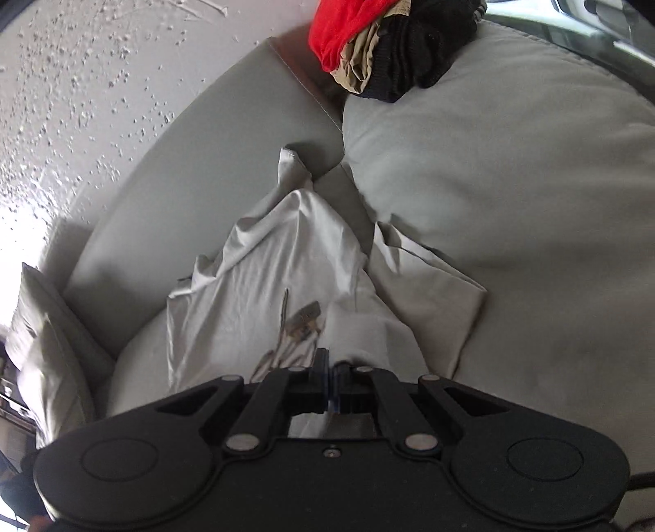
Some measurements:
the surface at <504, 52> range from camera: 0.191m
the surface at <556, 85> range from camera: 0.144m
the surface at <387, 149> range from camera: 0.282m
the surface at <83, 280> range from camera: 0.599m
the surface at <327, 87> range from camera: 0.410m
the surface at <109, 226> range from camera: 0.520m
